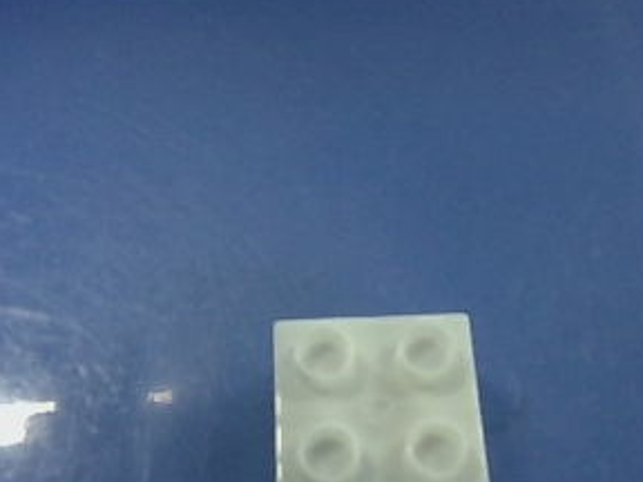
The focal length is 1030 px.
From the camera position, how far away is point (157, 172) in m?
0.207

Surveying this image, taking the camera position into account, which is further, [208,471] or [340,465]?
[208,471]

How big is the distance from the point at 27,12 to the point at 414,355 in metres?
0.123

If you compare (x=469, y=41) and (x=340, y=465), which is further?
(x=469, y=41)

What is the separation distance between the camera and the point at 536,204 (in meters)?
0.203

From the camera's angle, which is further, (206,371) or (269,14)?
(269,14)

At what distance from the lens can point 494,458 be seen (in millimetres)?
177

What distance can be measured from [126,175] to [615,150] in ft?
0.325

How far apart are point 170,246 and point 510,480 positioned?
76mm

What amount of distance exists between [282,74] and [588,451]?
10.0 cm

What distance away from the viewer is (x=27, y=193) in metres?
0.205

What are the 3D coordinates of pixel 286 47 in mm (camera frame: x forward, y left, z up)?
(223, 7, 42)

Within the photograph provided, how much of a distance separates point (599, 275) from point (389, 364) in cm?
5.4

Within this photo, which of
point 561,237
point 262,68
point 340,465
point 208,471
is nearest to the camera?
point 340,465

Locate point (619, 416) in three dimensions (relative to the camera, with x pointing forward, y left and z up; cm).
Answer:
(18.1, -5.3, -3.1)

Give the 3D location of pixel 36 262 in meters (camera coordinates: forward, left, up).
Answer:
(0.197, 0.054, -0.004)

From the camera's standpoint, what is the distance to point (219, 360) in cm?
18.7

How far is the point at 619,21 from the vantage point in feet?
0.744

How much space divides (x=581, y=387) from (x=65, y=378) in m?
0.092

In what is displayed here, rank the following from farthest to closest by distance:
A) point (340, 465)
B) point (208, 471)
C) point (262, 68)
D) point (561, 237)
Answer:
point (262, 68)
point (561, 237)
point (208, 471)
point (340, 465)

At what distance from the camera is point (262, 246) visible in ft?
0.651

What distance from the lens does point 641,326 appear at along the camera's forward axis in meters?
0.189

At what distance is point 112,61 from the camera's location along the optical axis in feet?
0.726
